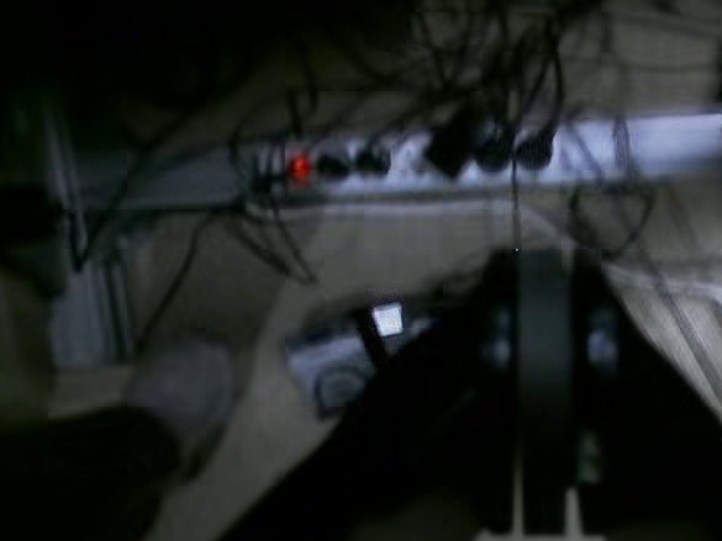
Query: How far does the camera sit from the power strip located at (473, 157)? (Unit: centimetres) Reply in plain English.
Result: That's 63.7 centimeters.
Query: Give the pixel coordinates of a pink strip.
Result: The camera can't see the pink strip from here.
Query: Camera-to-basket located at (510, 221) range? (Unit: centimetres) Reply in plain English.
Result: I'd need a view that shows the basket, and this one doesn't.
